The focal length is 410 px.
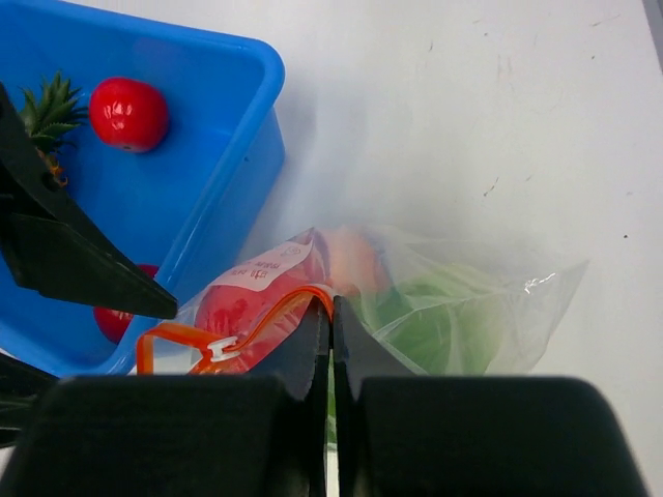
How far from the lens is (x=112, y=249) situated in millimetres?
183

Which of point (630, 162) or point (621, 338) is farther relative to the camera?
point (630, 162)

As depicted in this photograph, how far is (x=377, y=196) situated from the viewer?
0.414 metres

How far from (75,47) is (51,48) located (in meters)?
0.041

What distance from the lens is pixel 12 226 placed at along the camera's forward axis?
168 millimetres

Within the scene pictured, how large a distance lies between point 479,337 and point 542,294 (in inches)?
2.68

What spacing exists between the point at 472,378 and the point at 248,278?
22.0cm

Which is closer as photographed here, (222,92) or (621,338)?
(621,338)

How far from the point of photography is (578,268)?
0.356 meters

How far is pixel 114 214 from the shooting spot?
46.8 cm

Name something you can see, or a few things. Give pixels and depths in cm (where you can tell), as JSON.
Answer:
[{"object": "peach", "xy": [357, 259]}, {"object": "zipper", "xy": [264, 314]}, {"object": "green cabbage", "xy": [435, 321], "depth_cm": 35.0}]

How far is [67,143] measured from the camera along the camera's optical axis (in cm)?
49.6

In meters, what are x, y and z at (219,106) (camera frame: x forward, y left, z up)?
(0.434, 0.125, 0.158)

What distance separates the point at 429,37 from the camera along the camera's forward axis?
1.519 feet

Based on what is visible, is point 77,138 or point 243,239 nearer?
point 243,239

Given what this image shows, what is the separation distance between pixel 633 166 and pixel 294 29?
1.335ft

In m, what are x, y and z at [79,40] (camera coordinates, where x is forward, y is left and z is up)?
(0.432, 0.277, 0.229)

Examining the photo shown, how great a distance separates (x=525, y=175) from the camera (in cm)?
39.2
